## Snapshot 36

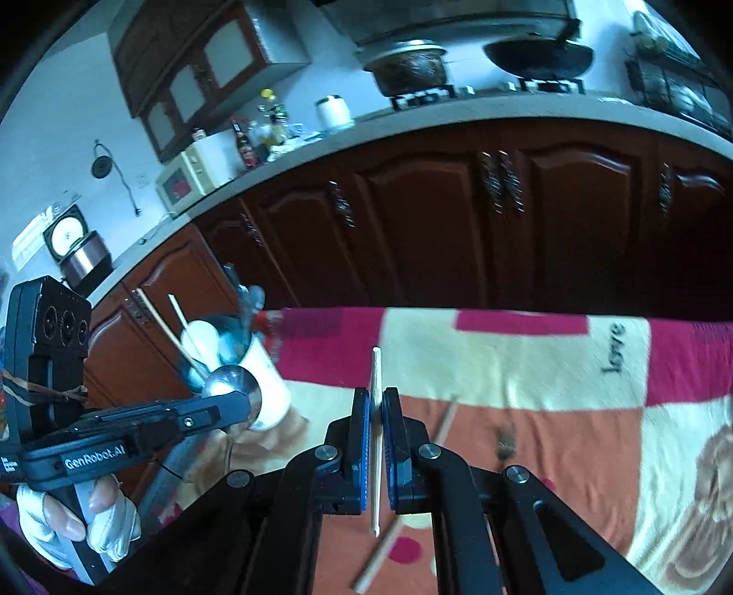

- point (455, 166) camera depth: 53.5 centimetres.
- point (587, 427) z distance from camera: 21.2 centimetres.
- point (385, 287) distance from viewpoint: 89.3 centimetres.
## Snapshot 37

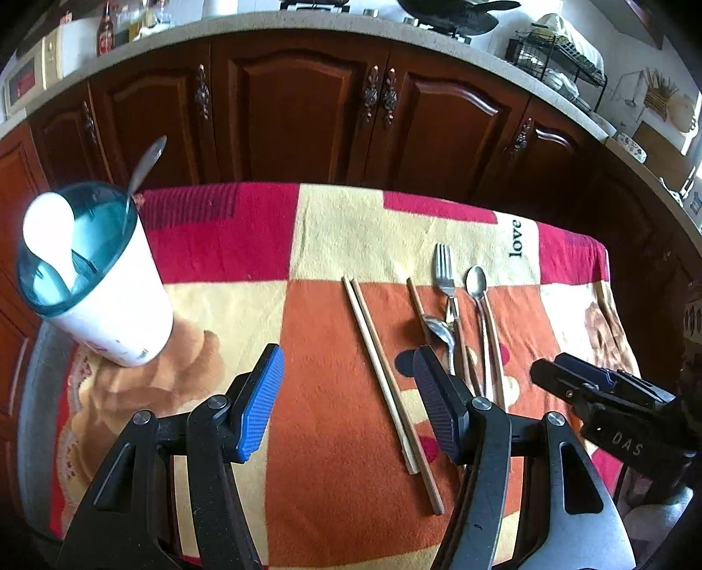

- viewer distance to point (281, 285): 26.4 centimetres.
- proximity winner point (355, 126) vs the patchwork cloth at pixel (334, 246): The patchwork cloth at pixel (334, 246).
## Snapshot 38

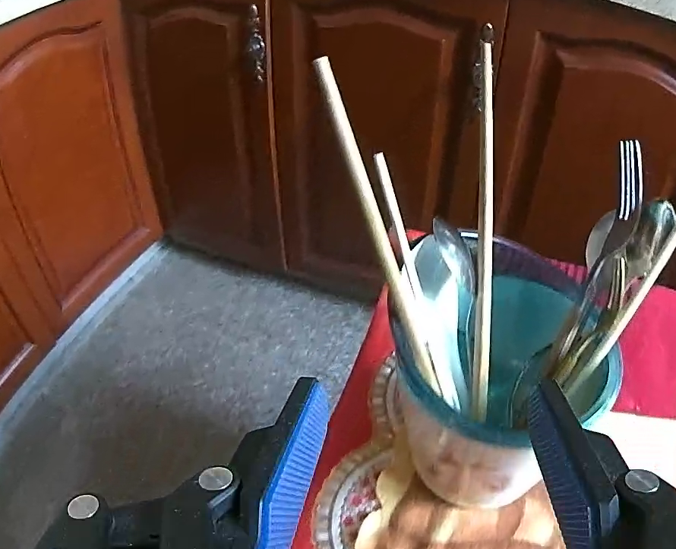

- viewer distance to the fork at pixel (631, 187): 20.9 centimetres.
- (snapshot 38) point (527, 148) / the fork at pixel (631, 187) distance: 52.4 centimetres.
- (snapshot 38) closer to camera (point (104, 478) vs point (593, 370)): Point (593, 370).
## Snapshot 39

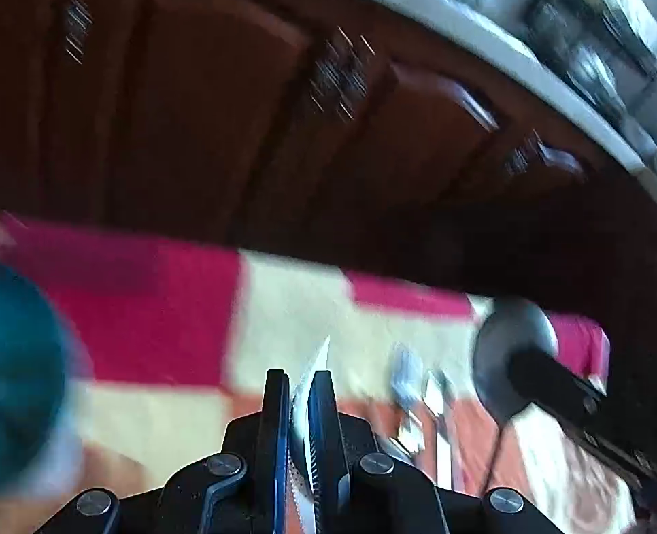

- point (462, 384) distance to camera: 43.0 centimetres.
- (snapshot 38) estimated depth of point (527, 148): 68.8 centimetres.
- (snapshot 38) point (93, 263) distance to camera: 102.6 centimetres.
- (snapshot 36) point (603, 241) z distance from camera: 47.6 centimetres.
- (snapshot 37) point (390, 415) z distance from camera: 20.4 centimetres.
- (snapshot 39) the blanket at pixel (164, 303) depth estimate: 30.4 centimetres.
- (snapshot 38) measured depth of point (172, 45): 84.0 centimetres.
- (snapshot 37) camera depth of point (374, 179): 70.6 centimetres.
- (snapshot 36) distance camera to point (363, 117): 96.1 centimetres.
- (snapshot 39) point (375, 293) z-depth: 38.9 centimetres.
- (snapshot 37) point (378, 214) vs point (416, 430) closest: Point (416, 430).
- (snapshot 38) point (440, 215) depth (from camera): 84.0 centimetres.
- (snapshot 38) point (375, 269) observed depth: 100.1 centimetres.
